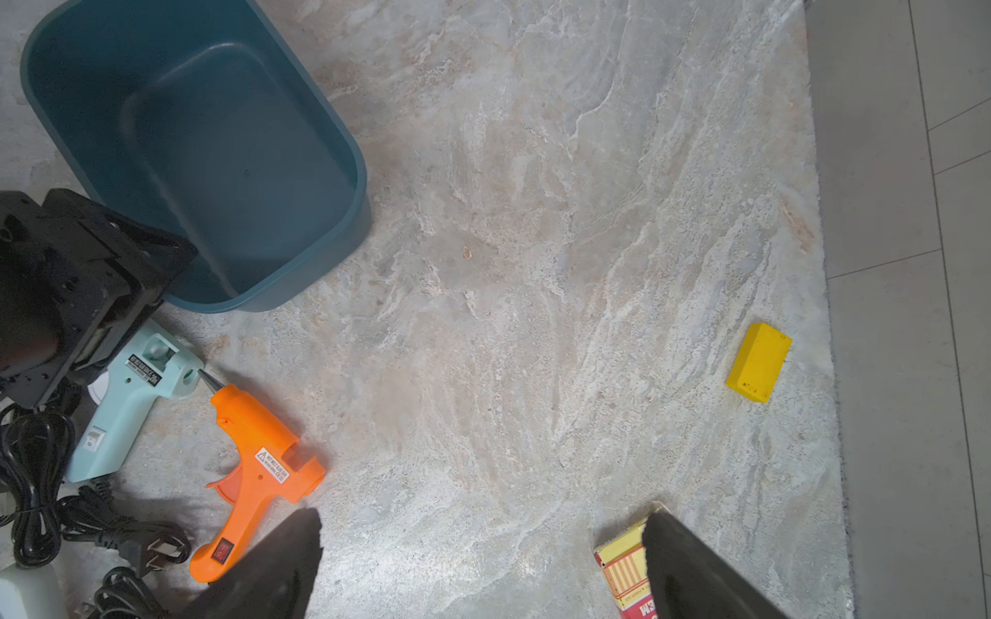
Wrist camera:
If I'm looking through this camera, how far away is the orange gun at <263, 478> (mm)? Around 270 mm.
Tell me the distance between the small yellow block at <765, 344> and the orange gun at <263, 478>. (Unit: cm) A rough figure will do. It comes to 43 cm.
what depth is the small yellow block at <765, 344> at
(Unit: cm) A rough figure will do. 31 cm or so.
